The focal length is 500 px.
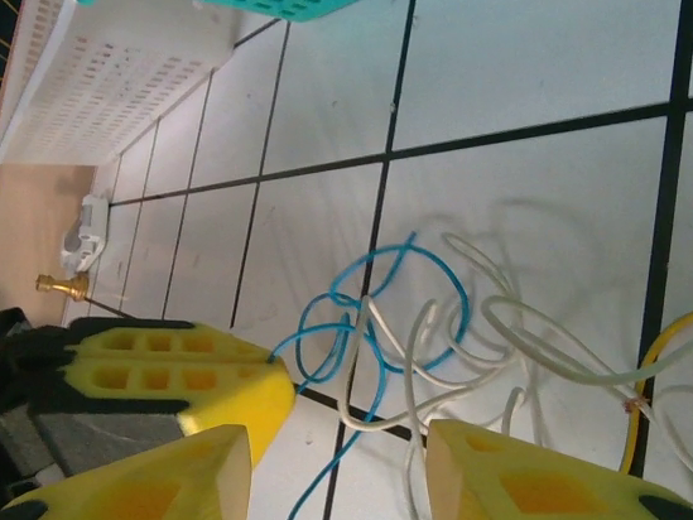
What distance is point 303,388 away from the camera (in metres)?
0.21

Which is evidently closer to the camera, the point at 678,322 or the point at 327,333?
the point at 678,322

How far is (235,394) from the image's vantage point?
0.445ft

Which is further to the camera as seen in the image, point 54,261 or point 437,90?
point 54,261

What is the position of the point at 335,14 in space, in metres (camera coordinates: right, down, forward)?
(-0.006, -0.123, 0.249)

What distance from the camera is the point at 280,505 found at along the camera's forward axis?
0.21 metres

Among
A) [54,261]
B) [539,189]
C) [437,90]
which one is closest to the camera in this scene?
[539,189]

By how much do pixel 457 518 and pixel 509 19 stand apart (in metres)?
0.15

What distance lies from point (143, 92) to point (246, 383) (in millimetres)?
294

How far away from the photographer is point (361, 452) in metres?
0.18

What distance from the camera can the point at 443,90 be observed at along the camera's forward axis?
18.4 centimetres

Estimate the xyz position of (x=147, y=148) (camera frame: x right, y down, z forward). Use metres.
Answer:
(-0.181, -0.101, 0.443)

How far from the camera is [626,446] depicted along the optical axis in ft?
0.39

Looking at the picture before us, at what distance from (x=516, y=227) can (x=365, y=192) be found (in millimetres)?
72

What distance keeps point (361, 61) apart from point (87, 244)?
38.1 cm

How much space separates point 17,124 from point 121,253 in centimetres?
13.6

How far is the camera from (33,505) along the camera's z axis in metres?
0.06

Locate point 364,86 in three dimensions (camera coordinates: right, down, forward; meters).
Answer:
(0.008, -0.076, 0.220)

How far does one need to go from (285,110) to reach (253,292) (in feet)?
0.33

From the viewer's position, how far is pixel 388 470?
169mm

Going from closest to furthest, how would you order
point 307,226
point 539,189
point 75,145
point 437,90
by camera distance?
point 539,189, point 437,90, point 307,226, point 75,145

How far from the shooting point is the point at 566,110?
14.6 centimetres
